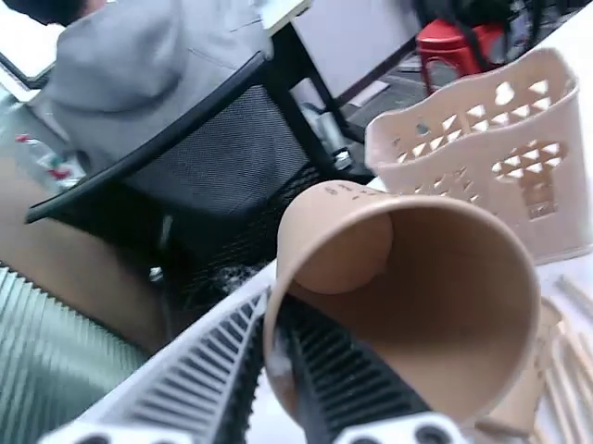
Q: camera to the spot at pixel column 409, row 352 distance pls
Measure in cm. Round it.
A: 15
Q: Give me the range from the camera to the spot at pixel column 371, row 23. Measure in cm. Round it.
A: 199
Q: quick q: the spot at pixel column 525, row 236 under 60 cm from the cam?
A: yes
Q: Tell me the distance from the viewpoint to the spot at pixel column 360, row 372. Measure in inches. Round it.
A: 4
